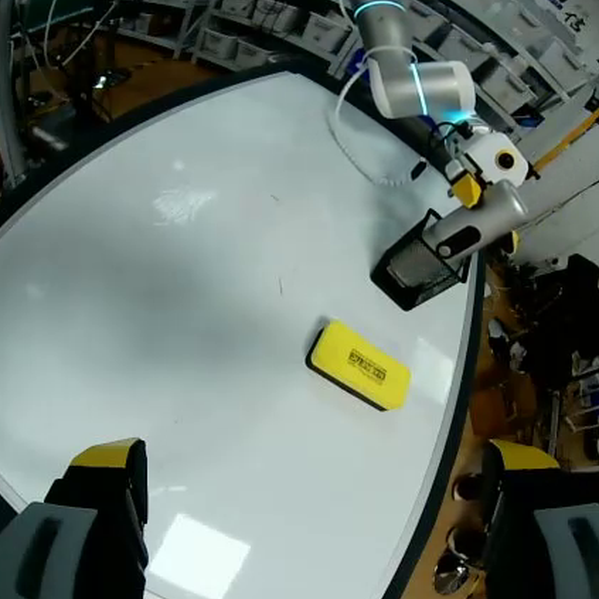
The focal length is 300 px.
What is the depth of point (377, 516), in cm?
25.8
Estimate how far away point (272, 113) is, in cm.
43.3
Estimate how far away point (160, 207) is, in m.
0.283
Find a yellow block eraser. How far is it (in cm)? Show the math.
Pixel: (356, 366)
Edges: (347, 391), (375, 346)
Span in the image = sqrt((375 - 347)**2 + (391 - 346)**2) = 53 px
True span ~ 5.4 cm
Distance = focal length * true span / span in the image = 300 * 5.4 / 53 = 30.6 cm
